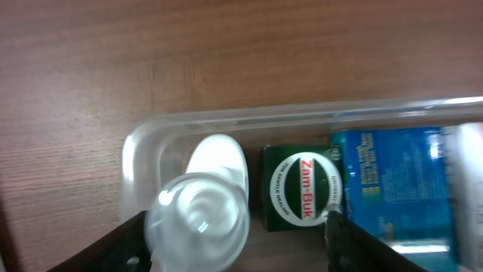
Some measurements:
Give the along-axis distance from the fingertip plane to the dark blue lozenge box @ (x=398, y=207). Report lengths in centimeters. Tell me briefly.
About 6.9 centimetres along the axis.
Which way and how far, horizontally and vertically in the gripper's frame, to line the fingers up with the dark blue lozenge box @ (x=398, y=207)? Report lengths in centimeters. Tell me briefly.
You'd move 11.7 centimetres right and 5.5 centimetres down.
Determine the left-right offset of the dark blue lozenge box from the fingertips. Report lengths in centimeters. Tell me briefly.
Roughly 11.7 centimetres right for the dark blue lozenge box.
